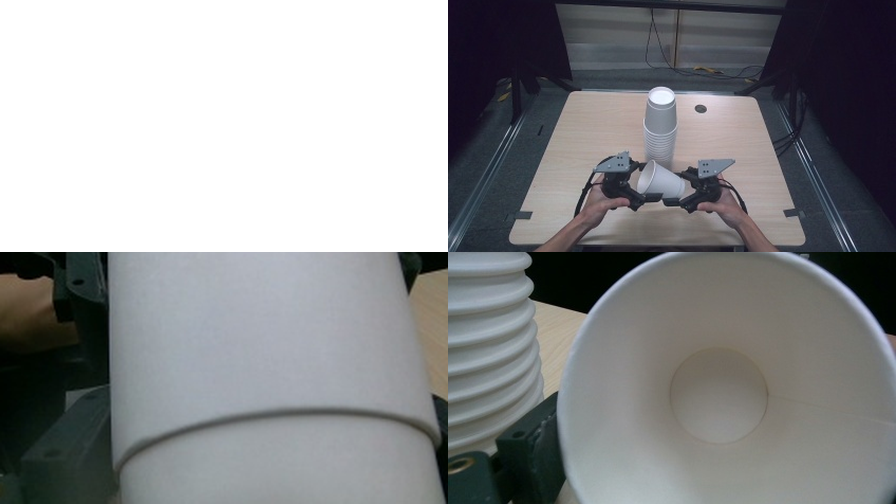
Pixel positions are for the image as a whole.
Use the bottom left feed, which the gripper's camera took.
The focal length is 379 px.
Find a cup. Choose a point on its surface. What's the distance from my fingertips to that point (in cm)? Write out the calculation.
Where the fingertips would meet: pixel (251, 407), depth ≈ 11.2 cm
Cup: pixel (263, 351), depth ≈ 5.8 cm
Ahead = object depth − fingertip depth = 5.8 − 11.2 = -5.4 cm
Right of the fingertips ≈ -0.2 cm
Down from the fingertips ≈ -1.2 cm
Total distance = √(ahead² + right² + down²) = √((-5.4)² + (-0.2)² + (-1.2)²) = 5.5 cm
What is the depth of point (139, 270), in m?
0.069
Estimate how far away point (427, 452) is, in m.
0.064
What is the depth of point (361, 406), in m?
0.057
